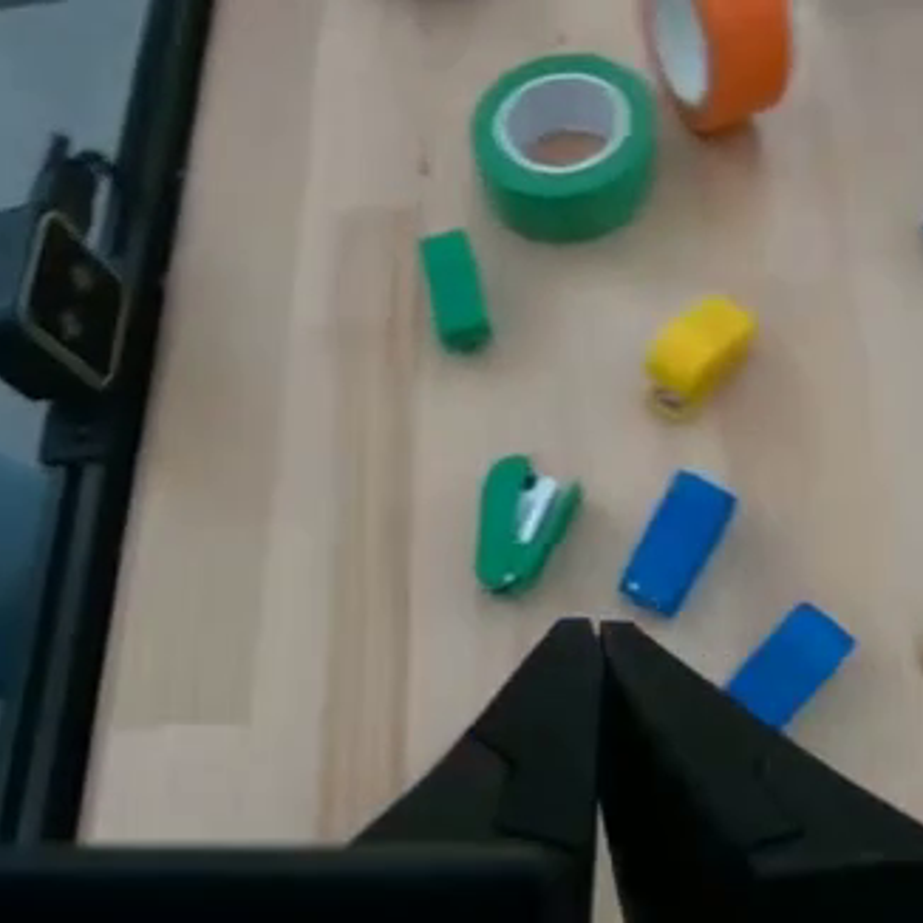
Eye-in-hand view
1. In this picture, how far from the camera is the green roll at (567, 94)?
312 mm.
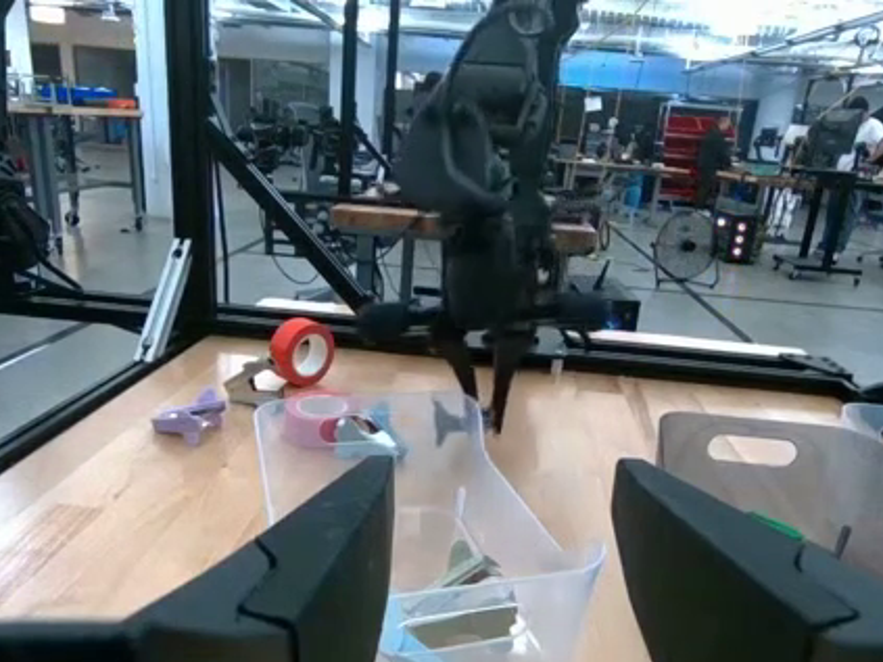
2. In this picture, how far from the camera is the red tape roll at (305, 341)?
684 mm.
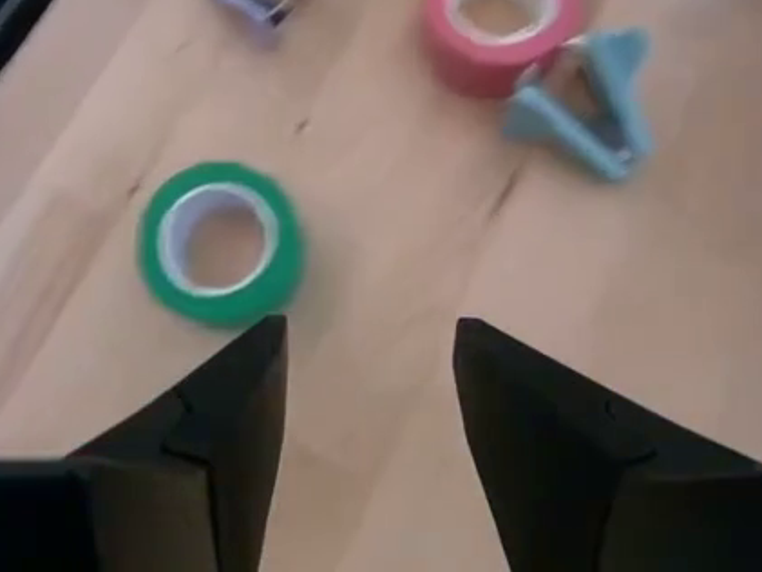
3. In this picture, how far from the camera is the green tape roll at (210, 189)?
221 mm.
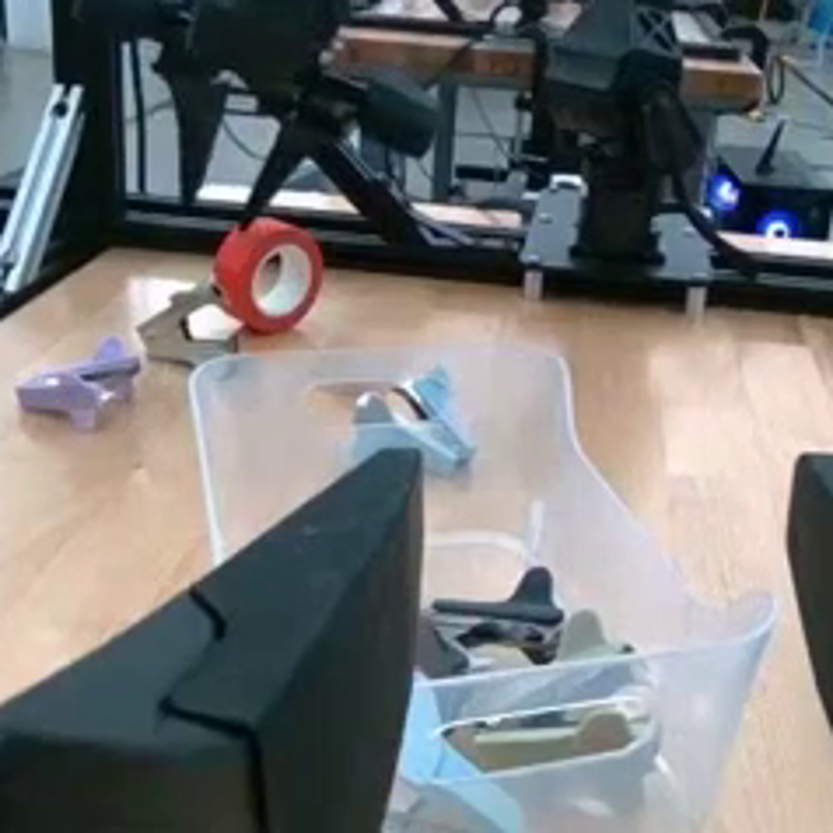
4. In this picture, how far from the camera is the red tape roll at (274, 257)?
671 mm.
